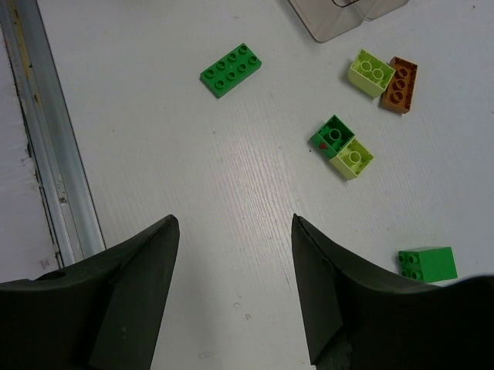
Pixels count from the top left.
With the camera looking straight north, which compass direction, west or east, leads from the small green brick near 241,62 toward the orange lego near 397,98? east
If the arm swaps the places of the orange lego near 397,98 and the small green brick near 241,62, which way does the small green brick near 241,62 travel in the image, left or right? right
